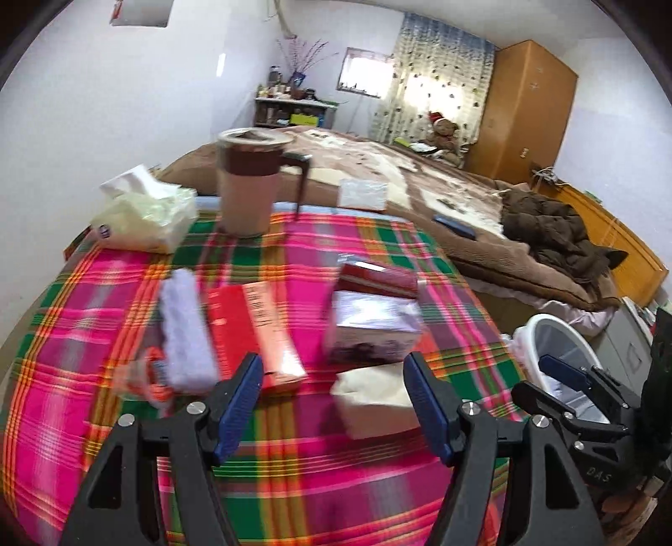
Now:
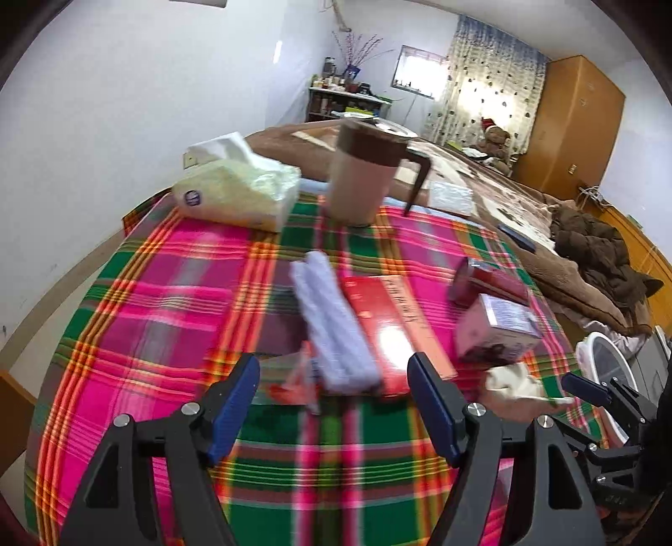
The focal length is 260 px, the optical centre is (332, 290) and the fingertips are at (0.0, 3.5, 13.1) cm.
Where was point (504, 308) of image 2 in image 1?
[363, 304]
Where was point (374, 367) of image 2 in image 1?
[211, 370]
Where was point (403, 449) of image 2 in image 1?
[246, 448]
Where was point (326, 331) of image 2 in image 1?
[175, 339]
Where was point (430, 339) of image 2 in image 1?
[280, 342]
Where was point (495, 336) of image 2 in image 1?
[347, 336]
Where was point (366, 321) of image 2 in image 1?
[218, 328]
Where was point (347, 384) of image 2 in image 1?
[186, 384]
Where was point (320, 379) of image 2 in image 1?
[166, 380]
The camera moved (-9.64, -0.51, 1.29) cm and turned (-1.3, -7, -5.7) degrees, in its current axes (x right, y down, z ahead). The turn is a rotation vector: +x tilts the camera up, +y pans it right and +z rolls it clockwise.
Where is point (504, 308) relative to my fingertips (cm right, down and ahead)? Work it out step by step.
Match in image 1: (363, 304)
Lens distortion: too large to triangulate
Depth by eye ≈ 18.2 cm
Right of the camera ≈ 14.4 cm
Down from the camera ≈ 1.4 cm
From the fingertips = (right, down, depth) − fingertips = (14.4, 1.4, 18.2) − (0.0, 3.5, 13.1) = (14.4, -2.1, 5.1) cm
Between the fingers? no
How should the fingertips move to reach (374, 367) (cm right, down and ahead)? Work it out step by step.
Match in image 1: (211, 370)
Lens distortion: too large to triangulate
Depth by eye ≈ 16.0 cm
Right of the camera ≈ 2.7 cm
Down from the camera ≈ 4.9 cm
From the fingertips = (right, down, depth) − fingertips = (2.7, 4.9, 16.0) − (0.0, 3.5, 13.1) = (2.7, 1.4, 2.9) cm
Between the fingers? no
